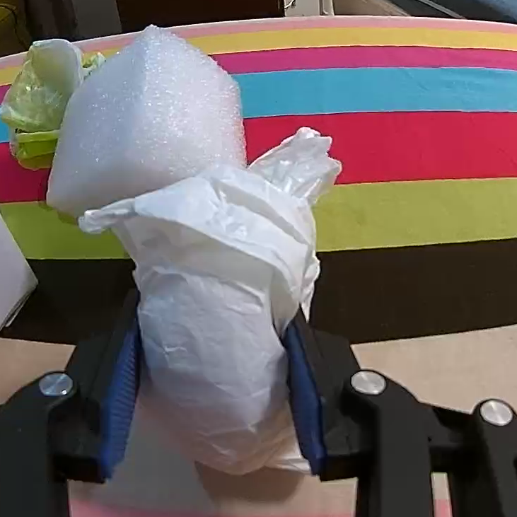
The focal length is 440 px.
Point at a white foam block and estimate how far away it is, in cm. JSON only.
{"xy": [157, 114], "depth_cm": 13.9}
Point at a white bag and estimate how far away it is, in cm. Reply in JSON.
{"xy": [220, 245], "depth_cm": 10.0}
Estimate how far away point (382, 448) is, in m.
0.058
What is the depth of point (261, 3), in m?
0.667
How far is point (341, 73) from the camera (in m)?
0.292
